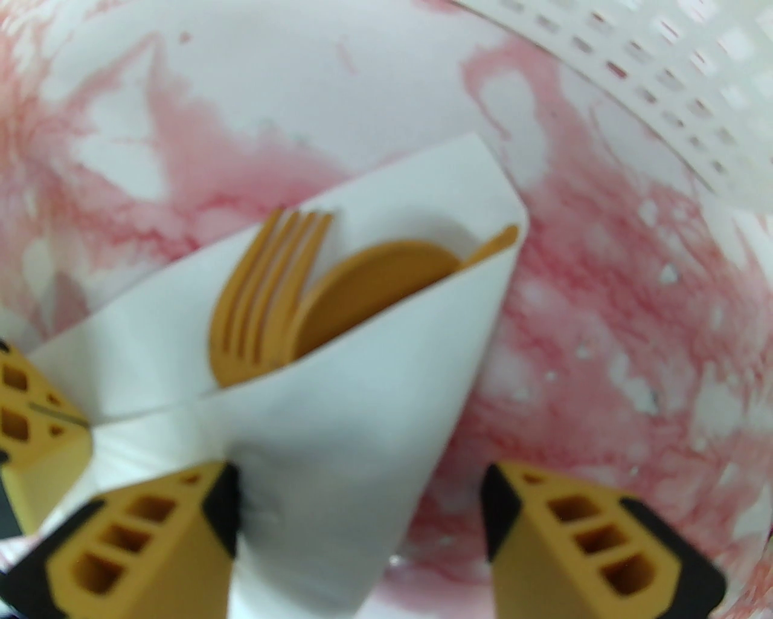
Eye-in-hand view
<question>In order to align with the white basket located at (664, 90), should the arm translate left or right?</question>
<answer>right</answer>
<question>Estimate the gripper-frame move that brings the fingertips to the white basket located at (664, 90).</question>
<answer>right: 0.071 m; up: 0.098 m; forward: 0.023 m</answer>
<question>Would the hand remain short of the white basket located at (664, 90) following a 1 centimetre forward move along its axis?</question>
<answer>yes</answer>
